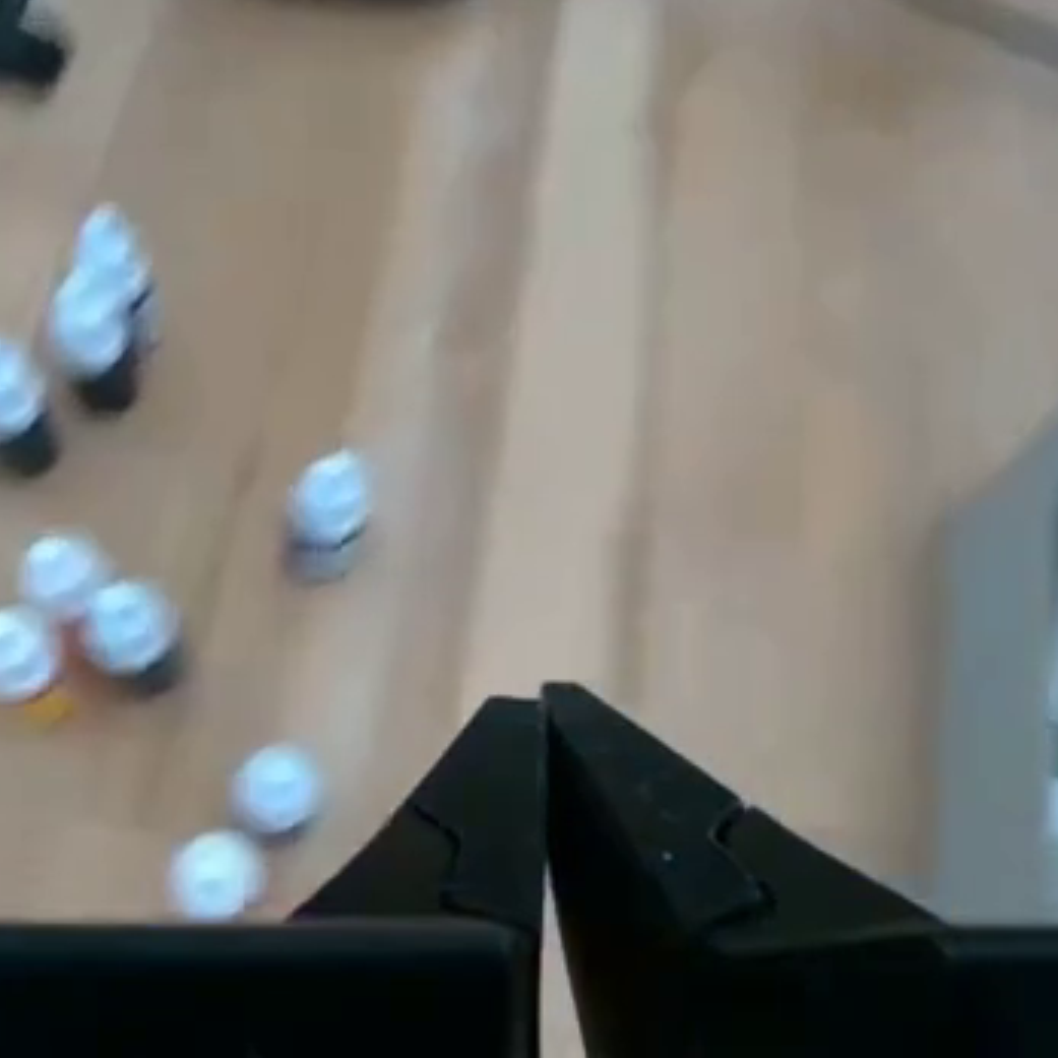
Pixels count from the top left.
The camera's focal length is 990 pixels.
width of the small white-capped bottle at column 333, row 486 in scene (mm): 20
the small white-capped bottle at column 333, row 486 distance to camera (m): 0.237
